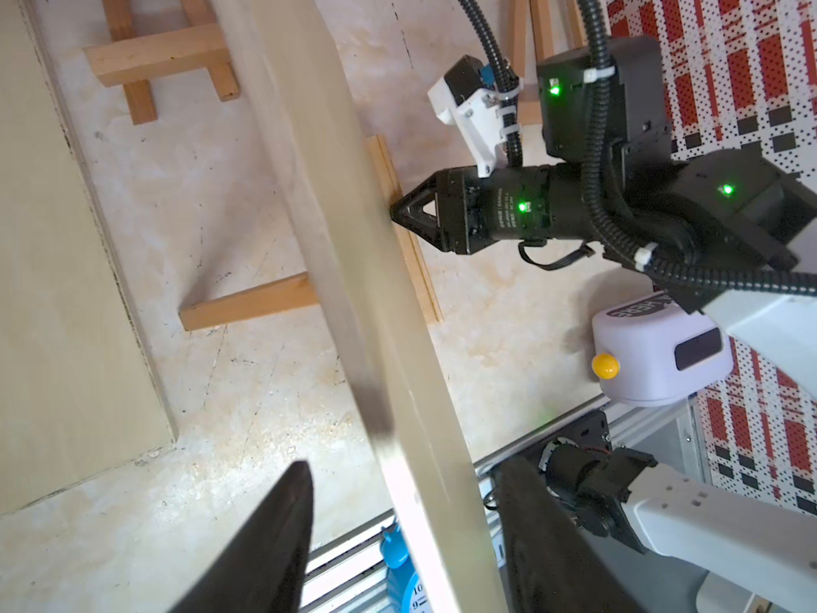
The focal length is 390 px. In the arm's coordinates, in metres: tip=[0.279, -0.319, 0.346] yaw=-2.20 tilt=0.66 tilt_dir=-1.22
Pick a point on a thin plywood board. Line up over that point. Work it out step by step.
Thin plywood board: at (2, 393)
Going straight down, the gripper lands at: (276, 336)
Offset right in the image: about -0.207 m
Offset up in the image: about -0.030 m
Image right, in the arm's axes = (cos(yaw), sin(yaw)) = (cos(-2.20), sin(-2.20)) = (-0.589, -0.808)
Image up, in the arm's axes = (-sin(yaw), cos(yaw)) = (0.808, -0.589)
Move = offset right * image right + offset up * image up = -0.207 * (-0.589, -0.808) + (-0.030) * (0.808, -0.589) = (0.098, 0.185) m
Goal = tip + move = (0.279, -0.319) + (0.098, 0.185) = (0.377, -0.134) m
Distance to move = sqrt(0.098^2 + 0.185^2) = 0.209 m
Lined up before the move (within 0.02 m)? 0.209 >= 0.02, so no
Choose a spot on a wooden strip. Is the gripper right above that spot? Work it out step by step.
Wooden strip: at (143, 112)
Going straight down, the gripper lands at: (276, 336)
Offset right in the image: about -0.118 m
Offset up in the image: about 0.191 m
Image right, in the arm's axes = (cos(yaw), sin(yaw)) = (cos(-2.20), sin(-2.20)) = (-0.589, -0.808)
Image up, in the arm's axes = (-sin(yaw), cos(yaw)) = (0.808, -0.589)
Move = offset right * image right + offset up * image up = -0.118 * (-0.589, -0.808) + 0.191 * (0.808, -0.589) = (0.224, -0.017) m
Goal = tip + move = (0.279, -0.319) + (0.224, -0.017) = (0.503, -0.336) m
Distance to move = sqrt(0.224^2 + (-0.017)^2) = 0.225 m
Lined up (within 0.02 m)? 0.225 >= 0.02, so no
